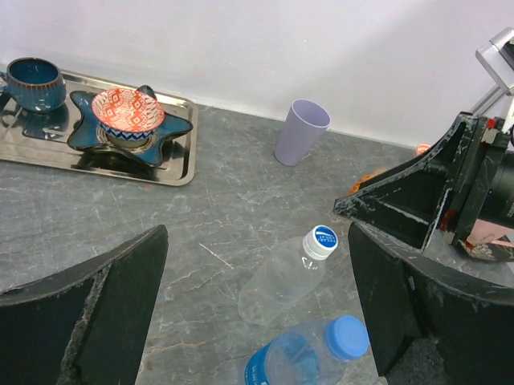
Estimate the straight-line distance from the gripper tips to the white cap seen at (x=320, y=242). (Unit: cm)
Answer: 17.5 cm.
